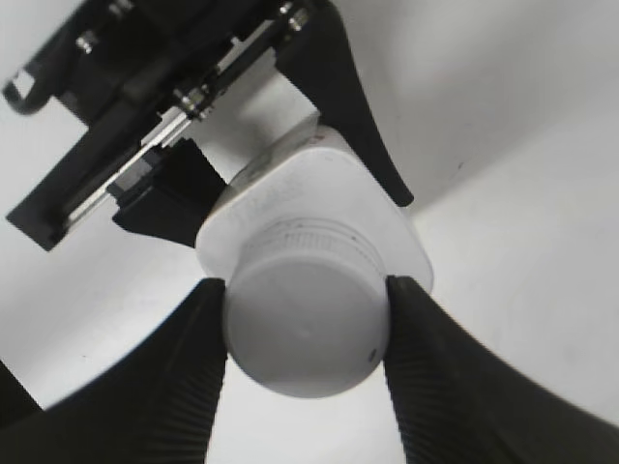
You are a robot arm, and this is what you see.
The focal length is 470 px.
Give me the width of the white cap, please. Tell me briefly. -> 37 millimetres, roughly.
